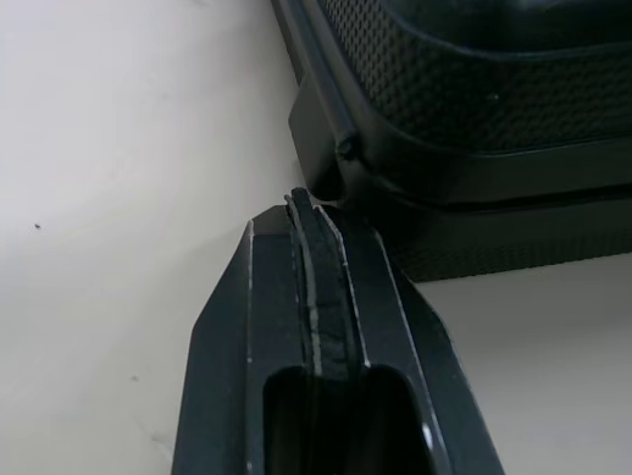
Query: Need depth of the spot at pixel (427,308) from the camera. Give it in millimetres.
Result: Approximately 64 millimetres.
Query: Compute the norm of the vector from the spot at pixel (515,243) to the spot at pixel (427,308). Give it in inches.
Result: Approximately 1.2 inches.
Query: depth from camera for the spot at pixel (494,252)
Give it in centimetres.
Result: Approximately 8.8 centimetres.
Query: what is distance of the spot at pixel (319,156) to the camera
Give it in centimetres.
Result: Approximately 9.1 centimetres.
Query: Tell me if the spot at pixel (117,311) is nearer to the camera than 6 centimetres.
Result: Nope.
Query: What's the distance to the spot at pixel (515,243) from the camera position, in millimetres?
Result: Approximately 86 millimetres.
